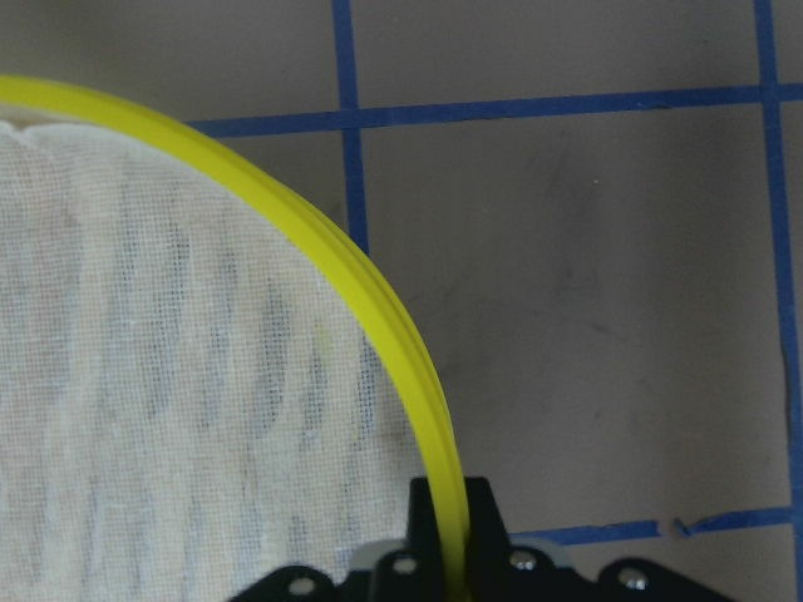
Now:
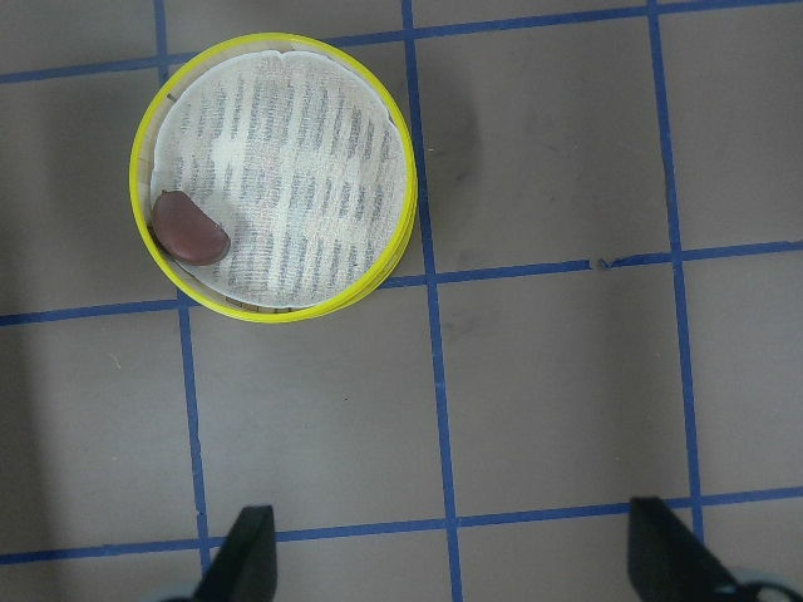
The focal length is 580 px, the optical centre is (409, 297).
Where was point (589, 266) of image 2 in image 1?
[656, 531]
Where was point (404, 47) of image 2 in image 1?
[342, 142]
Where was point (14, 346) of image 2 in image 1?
out of view
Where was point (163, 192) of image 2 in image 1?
out of view
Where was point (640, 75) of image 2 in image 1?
[749, 205]
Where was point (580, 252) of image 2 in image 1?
[642, 512]
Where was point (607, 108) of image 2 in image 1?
[694, 260]
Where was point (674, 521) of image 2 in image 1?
on the gripper
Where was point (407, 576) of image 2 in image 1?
out of view
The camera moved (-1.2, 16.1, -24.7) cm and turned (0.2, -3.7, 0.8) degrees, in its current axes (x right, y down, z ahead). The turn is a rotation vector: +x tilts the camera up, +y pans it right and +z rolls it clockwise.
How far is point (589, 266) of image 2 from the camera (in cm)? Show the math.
Same point in image 1: (656, 531)
Lens distortion: small
With the camera's turn undone = (656, 531) rotated by (-0.2, 3.7, -0.8) degrees = (705, 537)
Parallax in y = 537 - 266 = 271 px
Pixels from centre = 537 - 297 = 240 px
Depth = (focal length × move down - pixels from centre × move ahead) / parallax = (580 × 16.1 - 240 × (-24.7)) / 271 = (9338 - (-5928)) / 271 = 15266 / 271 = 56.3 cm
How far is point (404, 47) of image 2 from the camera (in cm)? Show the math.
Same point in image 1: (342, 142)
Lens distortion: small
With the camera's turn undone = (342, 142) rotated by (-0.2, 3.7, -0.8) degrees = (378, 146)
Parallax in y = 146 - 47 = 99 px
Pixels from centre = 146 - 297 = -151 px
Depth = (focal length × move down - pixels from centre × move ahead) / parallax = (580 × 16.1 - (-151) × (-24.7)) / 99 = (9338 - 3729.7) / 99 = 5608.3 / 99 = 56.6 cm
